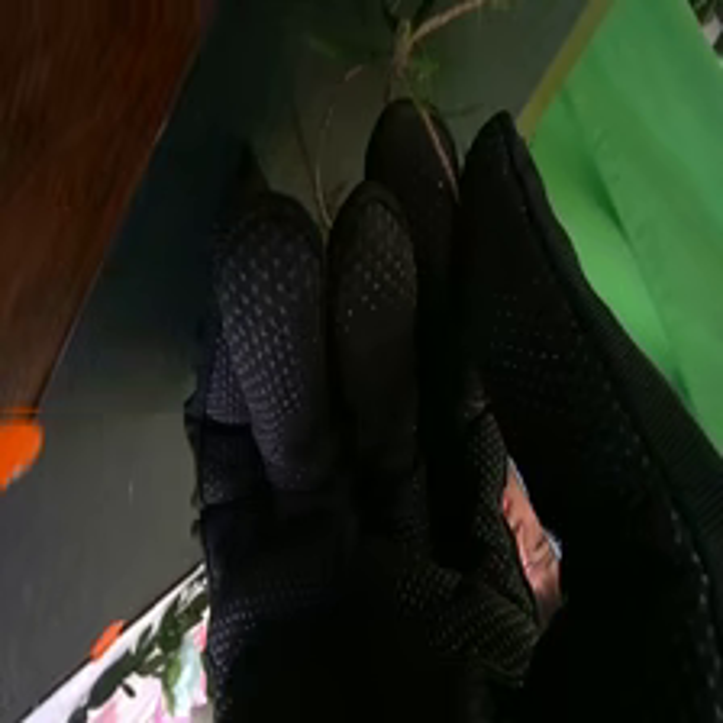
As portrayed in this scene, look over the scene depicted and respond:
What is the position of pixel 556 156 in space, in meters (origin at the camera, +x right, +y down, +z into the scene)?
(0.616, -0.366, 1.165)

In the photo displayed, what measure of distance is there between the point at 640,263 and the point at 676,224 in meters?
0.12

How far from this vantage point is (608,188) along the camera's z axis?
1.15m

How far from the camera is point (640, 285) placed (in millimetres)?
1129

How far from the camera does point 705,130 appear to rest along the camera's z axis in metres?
1.13

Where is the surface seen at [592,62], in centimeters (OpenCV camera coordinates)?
(72.3, -53.1, 115.0)

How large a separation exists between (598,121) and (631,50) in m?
0.16

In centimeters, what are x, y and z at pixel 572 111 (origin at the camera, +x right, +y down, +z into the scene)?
(66.5, -44.6, 115.8)

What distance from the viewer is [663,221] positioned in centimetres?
112.6

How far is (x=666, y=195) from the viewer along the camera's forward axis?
1.13 meters

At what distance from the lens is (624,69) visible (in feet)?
3.74

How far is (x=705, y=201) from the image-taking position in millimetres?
1120

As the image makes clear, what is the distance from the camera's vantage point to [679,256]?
1.12 meters

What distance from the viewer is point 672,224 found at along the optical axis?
44.22 inches
